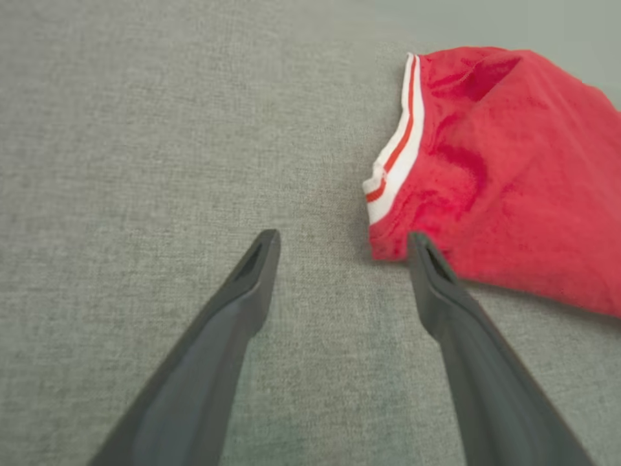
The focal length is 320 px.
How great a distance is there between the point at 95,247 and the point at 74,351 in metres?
0.035

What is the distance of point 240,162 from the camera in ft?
0.485

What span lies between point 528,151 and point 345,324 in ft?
0.418

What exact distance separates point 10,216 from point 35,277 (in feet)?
0.085

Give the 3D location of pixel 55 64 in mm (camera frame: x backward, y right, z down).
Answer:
(-151, -121, -80)

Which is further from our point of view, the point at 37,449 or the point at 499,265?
the point at 499,265

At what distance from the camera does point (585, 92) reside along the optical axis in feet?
0.641

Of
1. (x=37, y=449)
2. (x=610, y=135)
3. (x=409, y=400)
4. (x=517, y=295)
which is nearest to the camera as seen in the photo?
(x=37, y=449)

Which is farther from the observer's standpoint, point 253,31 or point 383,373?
point 253,31

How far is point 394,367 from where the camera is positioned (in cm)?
12.4

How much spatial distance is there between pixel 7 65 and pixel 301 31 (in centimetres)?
16.7

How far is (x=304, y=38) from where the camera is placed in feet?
0.709

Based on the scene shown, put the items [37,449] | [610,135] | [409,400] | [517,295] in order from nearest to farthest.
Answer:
[37,449], [409,400], [517,295], [610,135]

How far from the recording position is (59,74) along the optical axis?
14.8 centimetres

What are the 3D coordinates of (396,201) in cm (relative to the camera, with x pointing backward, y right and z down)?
(-12.9, 3.6, -1.3)

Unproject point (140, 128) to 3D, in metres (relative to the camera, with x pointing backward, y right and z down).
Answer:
(-0.144, -0.076, -0.047)

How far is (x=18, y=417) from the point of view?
9.3 centimetres

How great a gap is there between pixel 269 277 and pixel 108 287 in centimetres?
6.1

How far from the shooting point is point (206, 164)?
14.3cm

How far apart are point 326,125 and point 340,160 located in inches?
0.97

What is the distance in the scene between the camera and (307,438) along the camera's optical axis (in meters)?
0.108

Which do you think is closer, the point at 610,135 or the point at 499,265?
the point at 499,265

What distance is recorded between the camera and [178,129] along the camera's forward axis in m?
0.148
